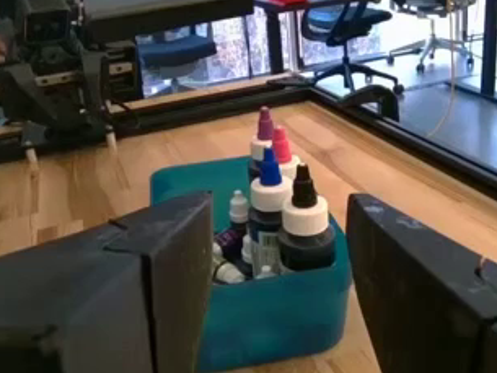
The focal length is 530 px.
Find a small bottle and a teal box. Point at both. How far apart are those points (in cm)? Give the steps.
Small bottle: pixel (303, 238), depth ≈ 31.2 cm
Teal box: pixel (276, 318), depth ≈ 31.2 cm
Difference in the image plane ≈ 5.0 cm
Depth difference = 31.2 - 31.2 = 0.0 cm
Distance = √(difference in the image plane² + depth difference²) = √(5.0² + 0.0²) = 5.0 cm
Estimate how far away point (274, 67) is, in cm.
283.1
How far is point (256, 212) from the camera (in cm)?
34.3
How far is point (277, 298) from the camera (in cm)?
30.6
